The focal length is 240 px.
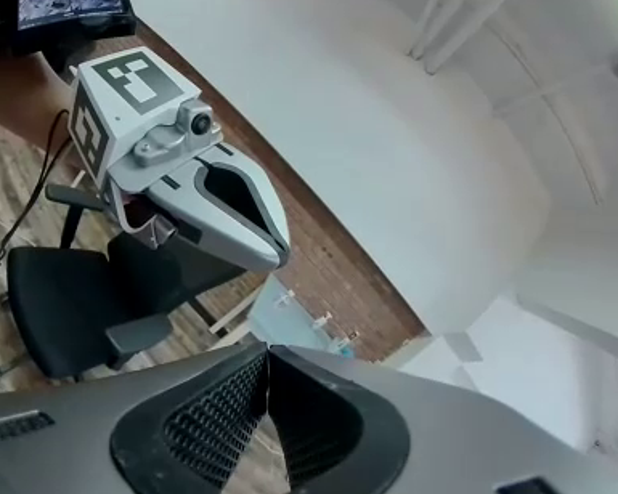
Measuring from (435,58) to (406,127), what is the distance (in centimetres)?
57.1

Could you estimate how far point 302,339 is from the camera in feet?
4.72

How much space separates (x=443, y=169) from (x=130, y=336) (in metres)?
2.04

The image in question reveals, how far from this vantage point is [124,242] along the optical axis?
841 millimetres

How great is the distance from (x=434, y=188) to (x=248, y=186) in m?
1.85

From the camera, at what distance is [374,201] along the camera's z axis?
1.70 meters

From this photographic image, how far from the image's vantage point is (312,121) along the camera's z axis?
1.58 m

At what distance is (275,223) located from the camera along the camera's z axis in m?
0.17

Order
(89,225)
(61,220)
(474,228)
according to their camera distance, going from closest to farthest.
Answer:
1. (61,220)
2. (89,225)
3. (474,228)

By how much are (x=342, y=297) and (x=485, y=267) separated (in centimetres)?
120.4

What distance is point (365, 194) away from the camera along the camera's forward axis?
168.8cm

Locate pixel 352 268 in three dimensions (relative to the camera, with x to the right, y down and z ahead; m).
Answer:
(0.338, 0.169, 1.907)

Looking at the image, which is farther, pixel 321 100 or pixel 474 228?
pixel 474 228

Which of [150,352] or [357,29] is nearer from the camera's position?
[150,352]

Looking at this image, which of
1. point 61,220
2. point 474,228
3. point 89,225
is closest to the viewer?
point 61,220

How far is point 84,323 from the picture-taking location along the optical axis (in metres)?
0.60

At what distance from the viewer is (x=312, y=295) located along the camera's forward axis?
1.93 meters

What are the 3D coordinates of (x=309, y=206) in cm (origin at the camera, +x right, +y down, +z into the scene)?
(0.4, -30.6, 180.9)

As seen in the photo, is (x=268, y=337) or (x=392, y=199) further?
(x=392, y=199)

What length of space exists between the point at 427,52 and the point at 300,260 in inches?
74.55

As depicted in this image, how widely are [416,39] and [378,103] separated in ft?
1.89

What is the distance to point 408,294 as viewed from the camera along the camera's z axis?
182.8 centimetres

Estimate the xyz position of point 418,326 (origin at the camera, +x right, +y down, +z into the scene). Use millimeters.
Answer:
(941, 679, 2016)
